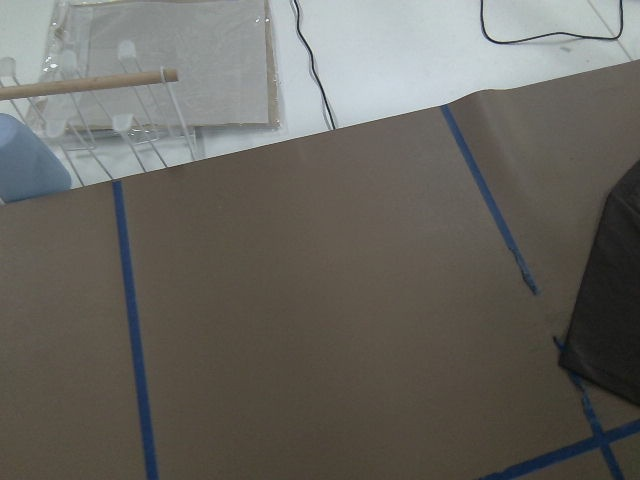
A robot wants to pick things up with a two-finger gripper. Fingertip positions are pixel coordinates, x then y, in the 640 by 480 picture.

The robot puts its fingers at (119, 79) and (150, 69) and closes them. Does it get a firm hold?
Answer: Yes

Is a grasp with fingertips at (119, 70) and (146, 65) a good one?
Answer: Yes

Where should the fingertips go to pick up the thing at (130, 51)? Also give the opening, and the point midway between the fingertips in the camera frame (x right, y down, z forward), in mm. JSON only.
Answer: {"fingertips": [[116, 71], [149, 65]], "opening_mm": 40, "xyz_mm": [-230, -214, 571]}

